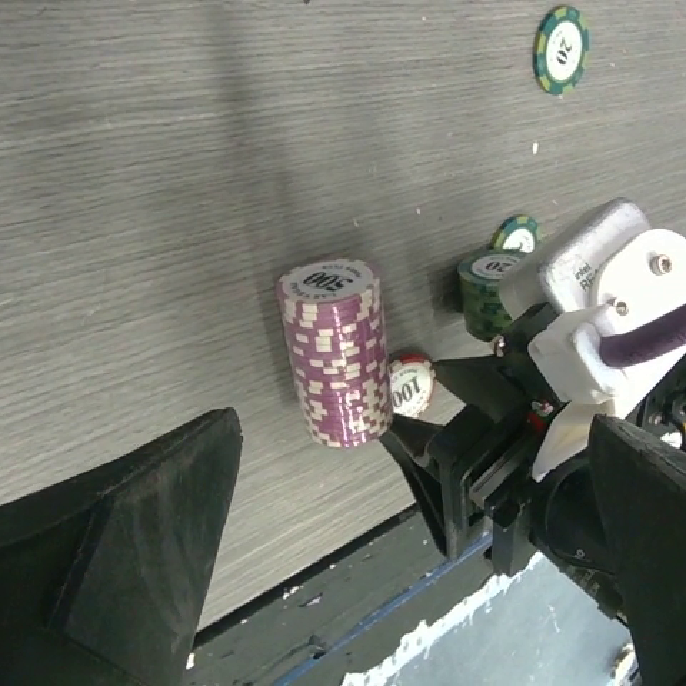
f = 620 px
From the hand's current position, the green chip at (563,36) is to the right.
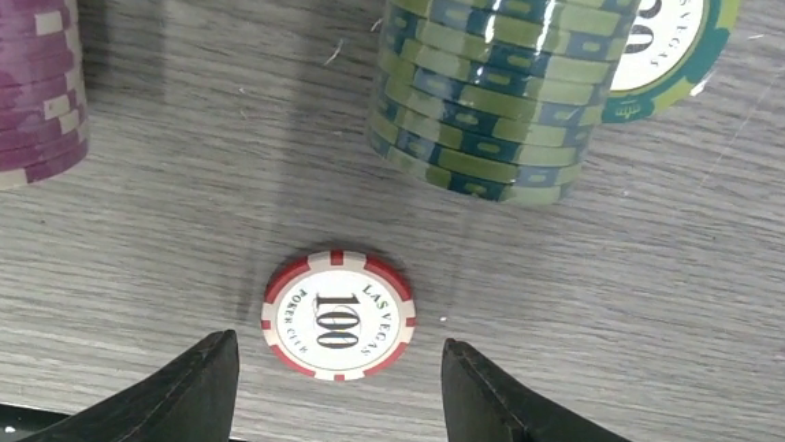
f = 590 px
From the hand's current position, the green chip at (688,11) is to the right.
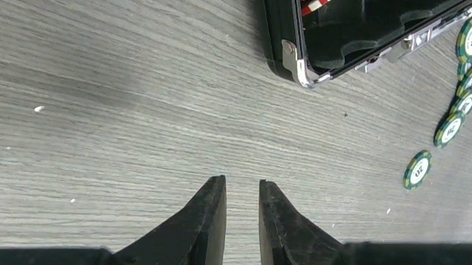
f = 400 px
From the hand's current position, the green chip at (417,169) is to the right.
